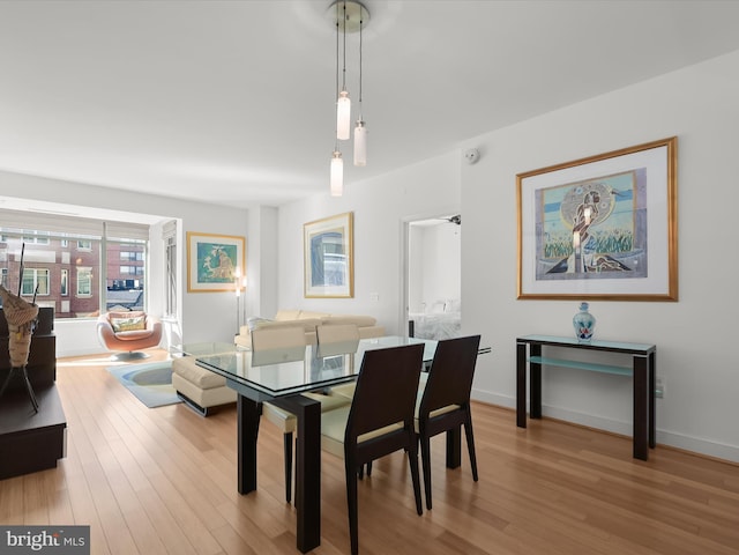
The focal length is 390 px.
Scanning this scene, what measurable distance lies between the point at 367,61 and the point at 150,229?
6808 millimetres

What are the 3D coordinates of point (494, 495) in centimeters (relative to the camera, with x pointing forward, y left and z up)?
(219, -70, -122)

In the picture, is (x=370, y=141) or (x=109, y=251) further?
(x=109, y=251)

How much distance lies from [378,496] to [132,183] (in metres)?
5.51

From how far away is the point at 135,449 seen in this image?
2.81m

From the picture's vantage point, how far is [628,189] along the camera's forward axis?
295 centimetres

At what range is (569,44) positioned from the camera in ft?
7.95

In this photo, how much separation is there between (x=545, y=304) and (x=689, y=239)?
1.10 meters

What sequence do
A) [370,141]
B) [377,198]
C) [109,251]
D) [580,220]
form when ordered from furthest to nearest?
1. [109,251]
2. [377,198]
3. [370,141]
4. [580,220]

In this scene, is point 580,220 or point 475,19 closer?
point 475,19

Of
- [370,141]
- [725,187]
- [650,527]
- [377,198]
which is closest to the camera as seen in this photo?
[650,527]

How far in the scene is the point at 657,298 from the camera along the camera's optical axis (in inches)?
111

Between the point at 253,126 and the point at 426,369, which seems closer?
the point at 426,369

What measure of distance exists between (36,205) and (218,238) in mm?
2609

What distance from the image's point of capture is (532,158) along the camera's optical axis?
11.5 ft

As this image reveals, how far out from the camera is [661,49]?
2.49 metres

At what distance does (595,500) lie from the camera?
213 centimetres

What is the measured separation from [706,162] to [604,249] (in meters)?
0.82

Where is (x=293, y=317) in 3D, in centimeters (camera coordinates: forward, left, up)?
(614, 119, -63)

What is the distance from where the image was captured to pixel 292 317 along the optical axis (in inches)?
243

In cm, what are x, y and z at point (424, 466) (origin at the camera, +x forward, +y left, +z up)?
(212, -30, -102)

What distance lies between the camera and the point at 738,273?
99.5 inches

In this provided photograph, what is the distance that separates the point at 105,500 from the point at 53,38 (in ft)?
8.85
